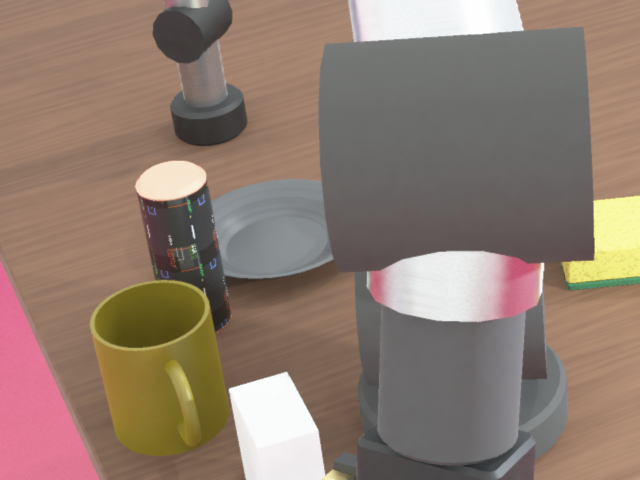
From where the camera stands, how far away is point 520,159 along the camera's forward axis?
0.716 meters

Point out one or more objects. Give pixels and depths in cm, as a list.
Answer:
- can (184, 232): 121.3 cm
- mug (163, 378): 112.0 cm

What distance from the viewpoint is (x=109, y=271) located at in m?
1.367

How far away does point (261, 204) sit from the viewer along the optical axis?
1.407 metres

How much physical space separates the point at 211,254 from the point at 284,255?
0.404 ft

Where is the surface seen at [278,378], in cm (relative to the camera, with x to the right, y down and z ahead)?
(-2.7, 9.1, 108.6)

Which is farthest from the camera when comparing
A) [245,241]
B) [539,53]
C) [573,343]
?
[245,241]

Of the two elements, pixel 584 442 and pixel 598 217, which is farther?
pixel 598 217

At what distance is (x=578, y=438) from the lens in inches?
44.05

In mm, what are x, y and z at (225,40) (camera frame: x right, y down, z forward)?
(-99, -208, 1717)

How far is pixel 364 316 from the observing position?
1052 millimetres

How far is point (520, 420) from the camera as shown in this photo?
1.087m

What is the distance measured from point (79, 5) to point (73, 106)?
0.247 meters

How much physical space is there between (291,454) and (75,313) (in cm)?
34.1

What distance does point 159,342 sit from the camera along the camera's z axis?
1202mm

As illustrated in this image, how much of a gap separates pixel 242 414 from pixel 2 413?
1708 millimetres

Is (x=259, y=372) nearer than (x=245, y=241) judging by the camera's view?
Yes

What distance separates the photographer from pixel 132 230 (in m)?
1.418
